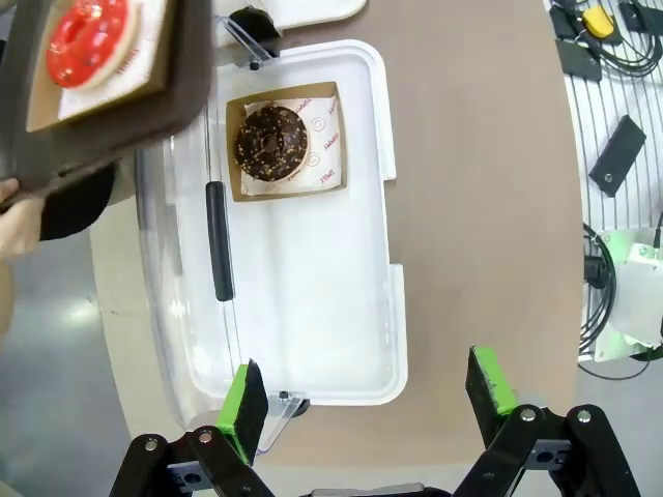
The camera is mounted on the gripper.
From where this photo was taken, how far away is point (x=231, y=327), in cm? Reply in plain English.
About 45.7cm.
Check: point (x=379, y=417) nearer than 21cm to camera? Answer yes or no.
no
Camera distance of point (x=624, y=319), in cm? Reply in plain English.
I'd say 47.5cm.
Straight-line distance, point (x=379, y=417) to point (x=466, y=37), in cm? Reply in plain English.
Roughly 53.1cm in a straight line.
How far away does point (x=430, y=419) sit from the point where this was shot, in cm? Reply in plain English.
47.0cm, roughly.
